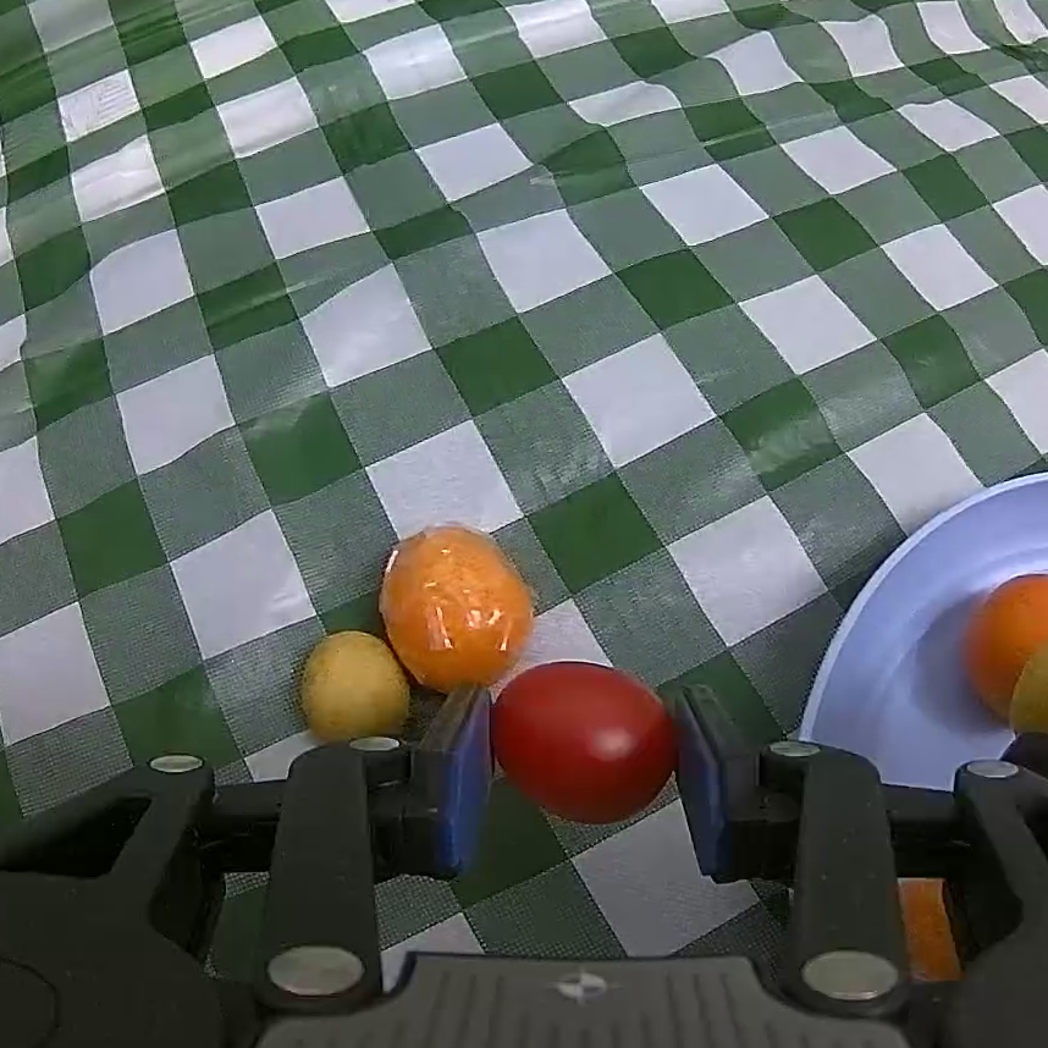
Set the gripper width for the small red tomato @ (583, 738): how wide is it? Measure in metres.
A grasp on the small red tomato @ (583, 738) requires a jaw opening of about 0.031 metres.

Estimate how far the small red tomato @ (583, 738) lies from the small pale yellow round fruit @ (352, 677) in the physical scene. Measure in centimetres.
As the crow flies, the small pale yellow round fruit @ (352, 677) to the small red tomato @ (583, 738) is 8.3 centimetres.

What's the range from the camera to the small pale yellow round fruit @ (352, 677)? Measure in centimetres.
In camera coordinates, the small pale yellow round fruit @ (352, 677) has a depth of 20.2 centimetres.

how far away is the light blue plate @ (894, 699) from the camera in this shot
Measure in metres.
Along the camera's viewing axis, the light blue plate @ (894, 699) is 0.213 metres out.

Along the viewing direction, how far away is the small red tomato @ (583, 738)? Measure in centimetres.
The camera is separated from the small red tomato @ (583, 738) by 14.0 centimetres.

